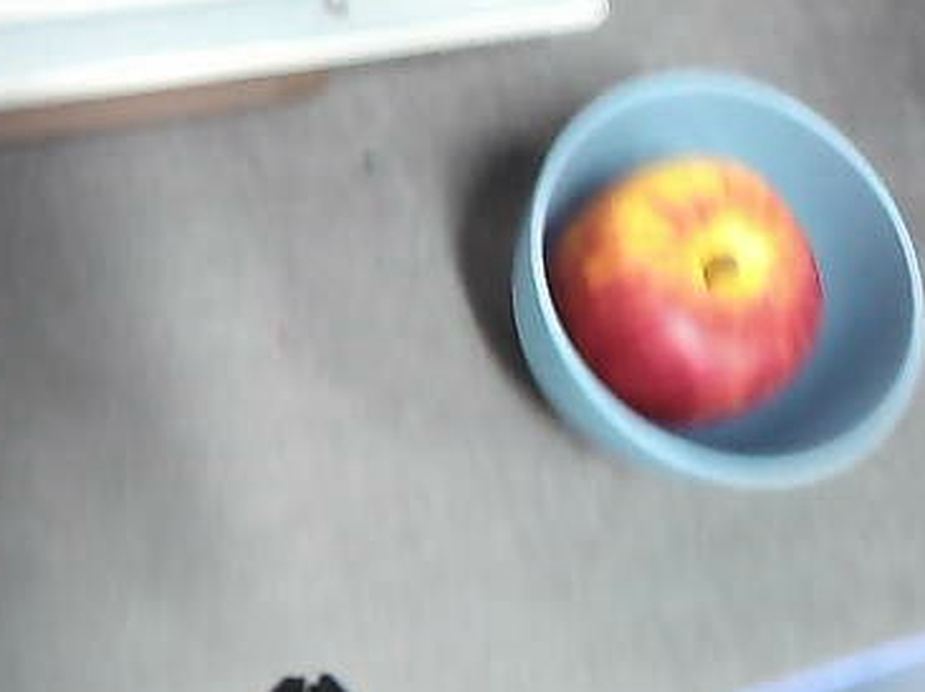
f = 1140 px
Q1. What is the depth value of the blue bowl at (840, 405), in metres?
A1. I'd estimate 0.323 m.

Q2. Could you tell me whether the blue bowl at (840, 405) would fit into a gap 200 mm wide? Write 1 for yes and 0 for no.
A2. 1

